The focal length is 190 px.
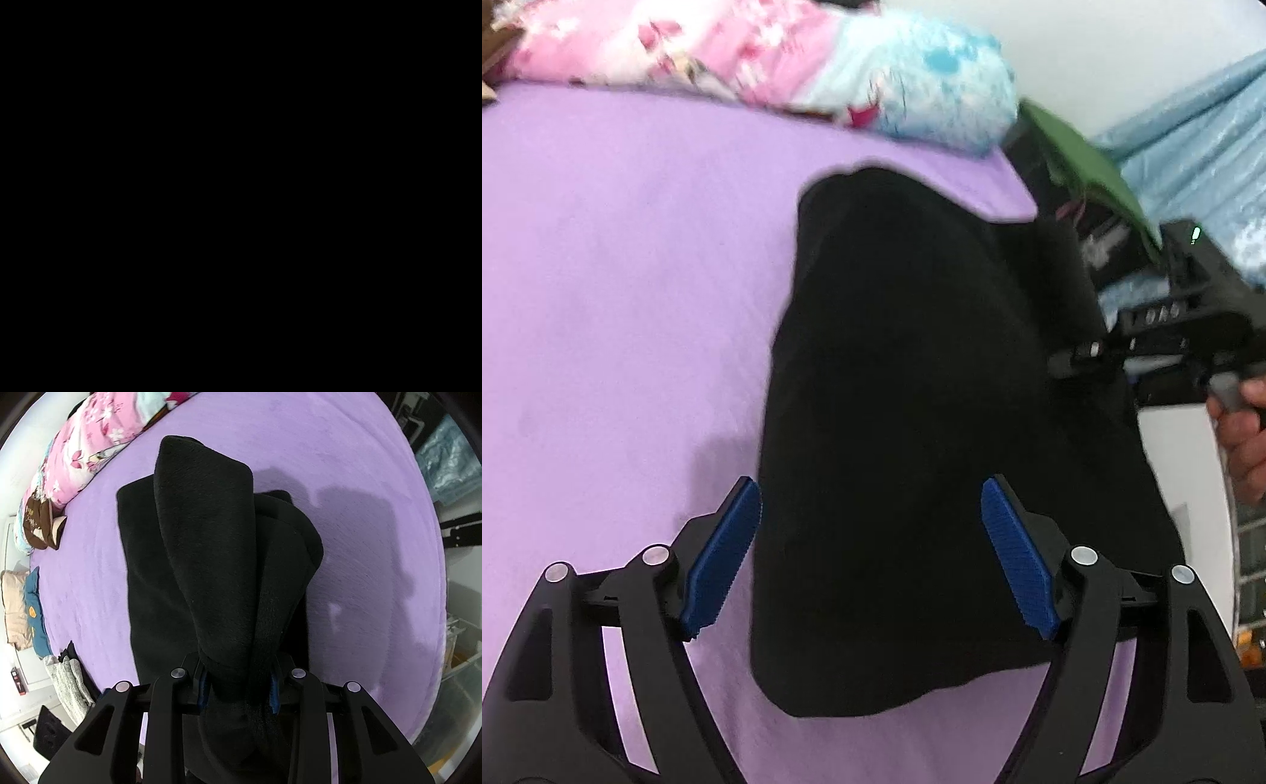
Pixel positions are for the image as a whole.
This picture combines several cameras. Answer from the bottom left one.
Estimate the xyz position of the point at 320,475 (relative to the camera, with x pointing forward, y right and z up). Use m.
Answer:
(0.174, 0.100, 0.144)

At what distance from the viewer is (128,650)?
1.164 ft

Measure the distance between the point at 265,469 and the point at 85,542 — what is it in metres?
0.524

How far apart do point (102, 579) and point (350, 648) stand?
504 mm

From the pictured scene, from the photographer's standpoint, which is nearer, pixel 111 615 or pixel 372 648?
pixel 372 648

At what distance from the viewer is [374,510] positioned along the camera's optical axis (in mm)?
151

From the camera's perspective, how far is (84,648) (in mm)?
469

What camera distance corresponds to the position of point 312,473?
17.8 centimetres

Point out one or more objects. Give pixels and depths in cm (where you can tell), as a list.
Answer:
- black garment [210,549]
- bed [346,467]: 15.9 cm

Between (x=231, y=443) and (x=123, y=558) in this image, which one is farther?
(x=123, y=558)

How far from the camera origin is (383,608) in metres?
0.153

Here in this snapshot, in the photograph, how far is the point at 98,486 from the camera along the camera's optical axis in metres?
0.356

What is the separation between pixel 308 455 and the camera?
0.574ft

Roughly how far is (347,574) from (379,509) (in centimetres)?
9.2

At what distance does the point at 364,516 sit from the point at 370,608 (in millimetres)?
99

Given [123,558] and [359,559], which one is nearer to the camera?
[359,559]

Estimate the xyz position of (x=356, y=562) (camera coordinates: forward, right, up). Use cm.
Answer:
(16.2, 12.3, 3.2)

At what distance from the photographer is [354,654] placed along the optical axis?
169 mm
